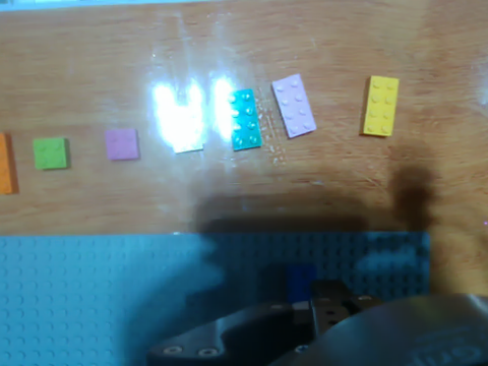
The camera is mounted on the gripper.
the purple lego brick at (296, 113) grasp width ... 15 mm
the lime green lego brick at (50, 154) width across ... 16 mm
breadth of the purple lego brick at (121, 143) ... 17 mm
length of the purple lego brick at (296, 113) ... 32 mm
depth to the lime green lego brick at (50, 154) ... 246 mm
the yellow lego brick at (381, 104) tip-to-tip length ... 32 mm
